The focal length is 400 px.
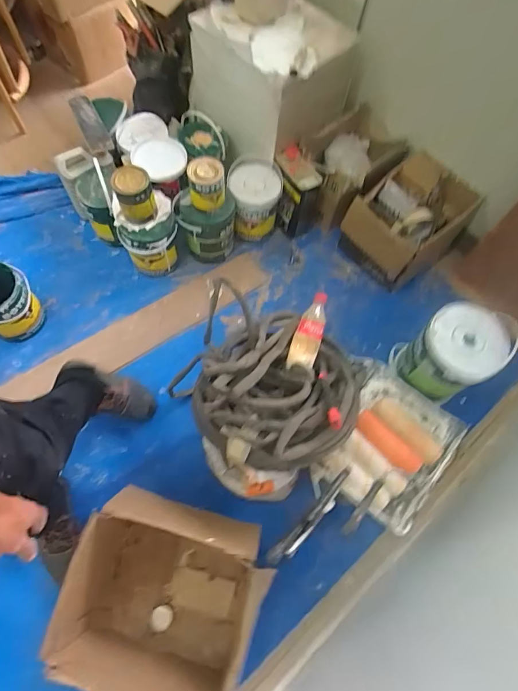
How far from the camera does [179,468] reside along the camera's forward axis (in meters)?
1.147

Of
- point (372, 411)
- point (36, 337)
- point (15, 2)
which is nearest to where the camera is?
point (372, 411)

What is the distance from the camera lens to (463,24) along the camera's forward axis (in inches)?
43.49

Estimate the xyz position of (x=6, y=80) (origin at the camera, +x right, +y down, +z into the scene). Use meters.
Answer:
(-0.908, -0.951, 1.436)

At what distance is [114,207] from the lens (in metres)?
1.222

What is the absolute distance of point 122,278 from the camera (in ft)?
4.520

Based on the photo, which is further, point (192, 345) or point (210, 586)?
point (192, 345)

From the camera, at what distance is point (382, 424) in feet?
3.117

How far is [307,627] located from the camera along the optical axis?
1.040 meters

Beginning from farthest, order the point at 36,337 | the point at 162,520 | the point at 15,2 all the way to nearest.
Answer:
the point at 15,2 → the point at 36,337 → the point at 162,520

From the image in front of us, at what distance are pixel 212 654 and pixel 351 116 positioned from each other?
170.4 centimetres

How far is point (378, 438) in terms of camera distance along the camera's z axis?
94.5cm

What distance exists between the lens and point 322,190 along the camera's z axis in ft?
4.524

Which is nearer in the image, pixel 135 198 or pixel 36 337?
pixel 135 198

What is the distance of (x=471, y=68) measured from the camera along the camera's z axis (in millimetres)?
1181

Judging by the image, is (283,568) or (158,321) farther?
(158,321)

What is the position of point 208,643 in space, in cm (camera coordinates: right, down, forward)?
(-12.4, 72.9, 98.6)

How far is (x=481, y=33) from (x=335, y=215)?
60.9cm

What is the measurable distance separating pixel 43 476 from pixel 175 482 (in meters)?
0.528

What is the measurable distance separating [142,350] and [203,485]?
1.509ft

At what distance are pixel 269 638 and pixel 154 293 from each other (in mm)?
1045

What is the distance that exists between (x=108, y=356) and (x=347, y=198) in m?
0.956

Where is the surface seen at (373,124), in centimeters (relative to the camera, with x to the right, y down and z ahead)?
(41.6, -80.3, 145.7)
